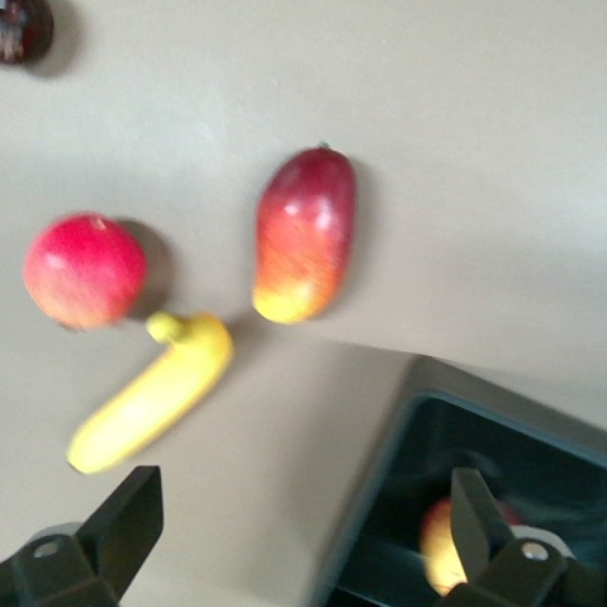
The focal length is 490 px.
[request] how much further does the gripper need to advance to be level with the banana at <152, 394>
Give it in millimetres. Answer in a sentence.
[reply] The banana at <152, 394> lies ahead of the gripper tips, along the gripper axis, by 200 mm.
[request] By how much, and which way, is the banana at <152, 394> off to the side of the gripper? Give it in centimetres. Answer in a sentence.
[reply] Measured left/right from the fingertips, the banana at <152, 394> sits 12.8 cm left.
